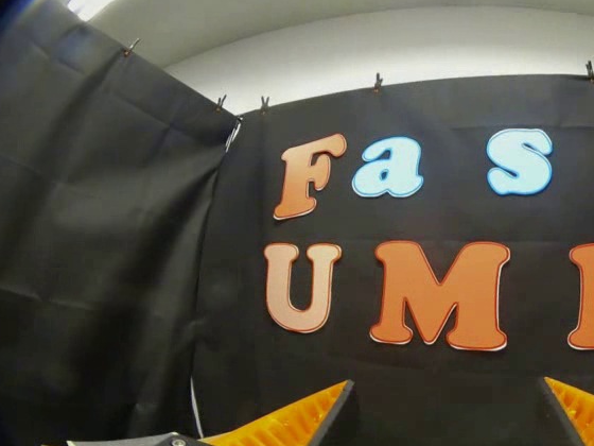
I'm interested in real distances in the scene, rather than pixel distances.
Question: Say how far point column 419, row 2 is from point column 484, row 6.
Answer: 481 mm.

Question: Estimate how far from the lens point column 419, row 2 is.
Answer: 1996 mm.

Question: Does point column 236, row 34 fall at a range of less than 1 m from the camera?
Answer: Nope.

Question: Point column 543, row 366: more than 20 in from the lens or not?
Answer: Yep.

